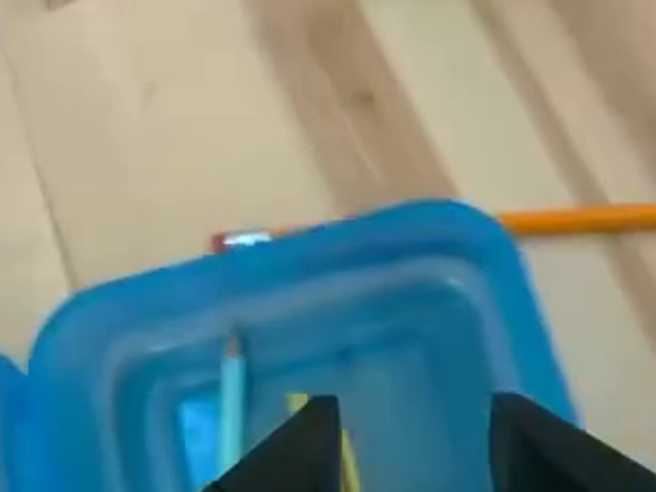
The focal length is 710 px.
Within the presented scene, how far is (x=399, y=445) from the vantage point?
0.681 feet

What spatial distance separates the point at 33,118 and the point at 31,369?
4.21 inches

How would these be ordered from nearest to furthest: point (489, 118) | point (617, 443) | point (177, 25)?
point (617, 443)
point (489, 118)
point (177, 25)

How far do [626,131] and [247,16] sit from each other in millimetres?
143

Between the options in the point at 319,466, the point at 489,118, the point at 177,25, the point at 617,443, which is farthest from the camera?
the point at 177,25

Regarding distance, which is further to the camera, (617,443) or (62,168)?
(62,168)

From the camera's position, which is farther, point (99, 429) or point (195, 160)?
point (195, 160)

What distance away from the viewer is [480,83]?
0.816ft

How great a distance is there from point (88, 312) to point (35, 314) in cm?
4.7

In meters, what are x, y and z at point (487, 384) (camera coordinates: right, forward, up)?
(0.048, 0.210, -0.042)

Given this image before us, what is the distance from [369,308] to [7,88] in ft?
0.544

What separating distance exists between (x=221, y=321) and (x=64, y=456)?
6.2 cm

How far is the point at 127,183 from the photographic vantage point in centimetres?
25.4

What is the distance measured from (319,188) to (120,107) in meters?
0.083

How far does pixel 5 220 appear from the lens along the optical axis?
0.255m

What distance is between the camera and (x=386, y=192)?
0.785 feet

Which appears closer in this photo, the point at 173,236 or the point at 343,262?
the point at 343,262

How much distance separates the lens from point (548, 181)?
232 mm

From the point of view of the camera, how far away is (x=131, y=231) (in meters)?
0.247

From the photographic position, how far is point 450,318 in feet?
0.718

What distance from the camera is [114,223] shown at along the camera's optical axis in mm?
249

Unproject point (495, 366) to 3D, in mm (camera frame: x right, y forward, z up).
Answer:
(51, 211, -37)

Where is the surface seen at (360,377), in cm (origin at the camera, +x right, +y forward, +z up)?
(1.0, 21.7, -4.1)
